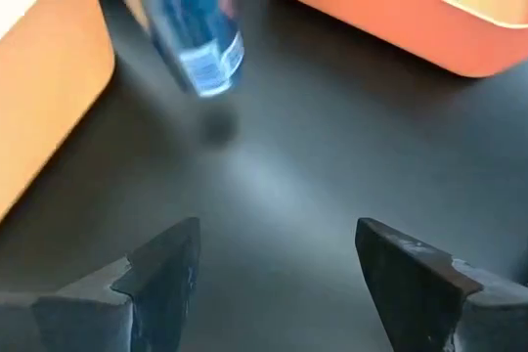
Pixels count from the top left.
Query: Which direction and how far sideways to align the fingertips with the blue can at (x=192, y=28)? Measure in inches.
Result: It comes to 1.7 in to the left.
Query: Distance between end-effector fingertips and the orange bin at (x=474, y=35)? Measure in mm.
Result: About 252 mm.
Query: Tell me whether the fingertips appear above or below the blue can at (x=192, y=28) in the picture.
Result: In the picture, the fingertips are below the blue can at (x=192, y=28).
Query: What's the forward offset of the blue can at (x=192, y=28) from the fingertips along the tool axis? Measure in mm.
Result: Around 98 mm forward.
